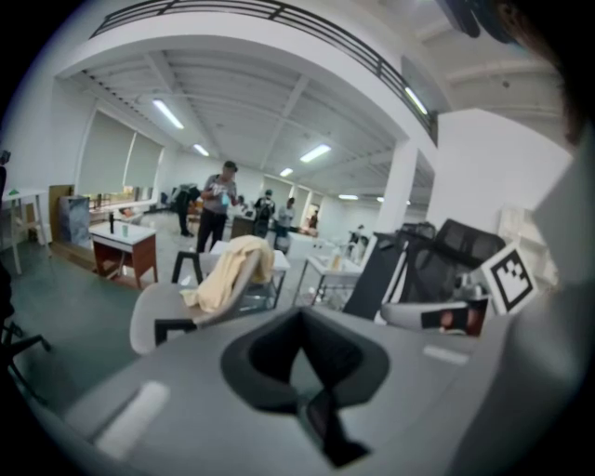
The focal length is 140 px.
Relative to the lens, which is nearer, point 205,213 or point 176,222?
point 205,213

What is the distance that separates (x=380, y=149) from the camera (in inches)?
87.94

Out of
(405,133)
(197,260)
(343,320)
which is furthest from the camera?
(405,133)

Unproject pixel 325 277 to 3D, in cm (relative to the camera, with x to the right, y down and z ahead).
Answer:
(28.5, 42.1, 142.0)

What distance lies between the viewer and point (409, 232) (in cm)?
95.0

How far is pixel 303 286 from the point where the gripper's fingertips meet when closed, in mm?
2497

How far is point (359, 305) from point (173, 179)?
22.670 feet

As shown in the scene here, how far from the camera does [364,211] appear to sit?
5.833m

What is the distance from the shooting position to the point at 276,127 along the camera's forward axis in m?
2.284

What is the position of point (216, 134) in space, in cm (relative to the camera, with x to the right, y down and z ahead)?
(-236.9, -297.2, 312.4)

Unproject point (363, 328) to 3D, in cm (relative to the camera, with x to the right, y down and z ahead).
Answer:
(3.7, 5.2, 6.7)

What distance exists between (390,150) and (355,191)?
3257 mm

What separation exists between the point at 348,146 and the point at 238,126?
101.30 inches

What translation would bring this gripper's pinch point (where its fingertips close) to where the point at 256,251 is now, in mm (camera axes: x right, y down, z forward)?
(-185, 5, 455)

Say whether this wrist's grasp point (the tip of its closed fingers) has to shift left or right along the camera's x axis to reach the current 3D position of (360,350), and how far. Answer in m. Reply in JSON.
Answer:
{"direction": "right", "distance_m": 0.021}

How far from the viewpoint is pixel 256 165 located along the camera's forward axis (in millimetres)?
5423

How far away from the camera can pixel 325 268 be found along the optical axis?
1.441 m

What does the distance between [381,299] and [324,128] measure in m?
2.813

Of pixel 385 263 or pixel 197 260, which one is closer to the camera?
pixel 197 260

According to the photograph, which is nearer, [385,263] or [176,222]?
[385,263]

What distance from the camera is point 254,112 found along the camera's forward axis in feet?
6.613

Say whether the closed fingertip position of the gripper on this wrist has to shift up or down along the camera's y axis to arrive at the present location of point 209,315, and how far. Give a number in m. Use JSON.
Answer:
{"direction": "down", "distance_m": 0.181}

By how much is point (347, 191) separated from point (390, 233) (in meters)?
4.877

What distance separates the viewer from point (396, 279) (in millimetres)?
959

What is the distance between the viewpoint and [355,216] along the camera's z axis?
5954 millimetres

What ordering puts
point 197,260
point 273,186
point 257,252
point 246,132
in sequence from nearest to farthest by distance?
1. point 257,252
2. point 197,260
3. point 246,132
4. point 273,186

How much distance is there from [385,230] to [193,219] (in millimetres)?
4131
